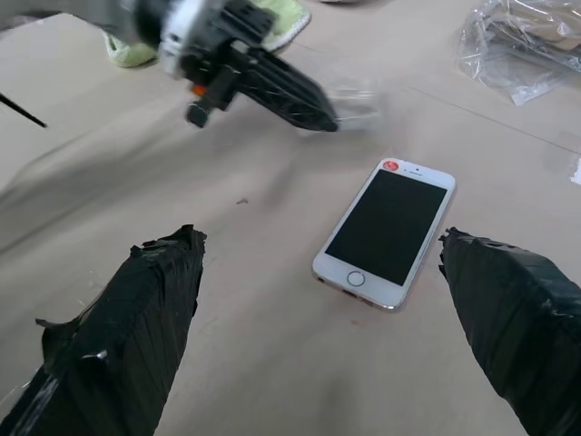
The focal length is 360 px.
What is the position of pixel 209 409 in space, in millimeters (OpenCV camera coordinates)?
(-36, 88, 164)

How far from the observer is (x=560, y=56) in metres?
0.286

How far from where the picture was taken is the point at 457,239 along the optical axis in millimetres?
94

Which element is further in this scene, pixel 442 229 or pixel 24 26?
pixel 24 26

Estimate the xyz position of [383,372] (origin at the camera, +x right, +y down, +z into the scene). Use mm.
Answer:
(46, 74, 171)

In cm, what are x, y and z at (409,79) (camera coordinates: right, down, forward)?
(11.3, -12.7, 32.8)

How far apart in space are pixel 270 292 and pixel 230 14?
0.165m

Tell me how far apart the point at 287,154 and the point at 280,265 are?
99 millimetres

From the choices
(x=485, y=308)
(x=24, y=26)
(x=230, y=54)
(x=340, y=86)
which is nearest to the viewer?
(x=485, y=308)

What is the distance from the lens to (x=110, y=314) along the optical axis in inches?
2.36

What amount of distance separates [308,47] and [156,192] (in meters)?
0.237

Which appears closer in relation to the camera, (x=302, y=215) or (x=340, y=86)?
(x=302, y=215)

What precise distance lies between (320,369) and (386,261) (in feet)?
0.236

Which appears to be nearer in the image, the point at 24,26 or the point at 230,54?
the point at 230,54

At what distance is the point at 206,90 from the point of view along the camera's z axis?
0.732 ft

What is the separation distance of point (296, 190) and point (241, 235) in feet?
0.172

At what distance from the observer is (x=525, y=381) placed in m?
0.066

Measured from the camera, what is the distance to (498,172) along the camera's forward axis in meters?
0.243

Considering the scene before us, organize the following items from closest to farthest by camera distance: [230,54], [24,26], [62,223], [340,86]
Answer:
[230,54] → [62,223] → [340,86] → [24,26]

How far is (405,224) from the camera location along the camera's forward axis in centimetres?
22.3

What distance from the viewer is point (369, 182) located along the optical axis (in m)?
0.249

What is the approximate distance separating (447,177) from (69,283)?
25.3 centimetres

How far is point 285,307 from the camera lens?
0.198 metres
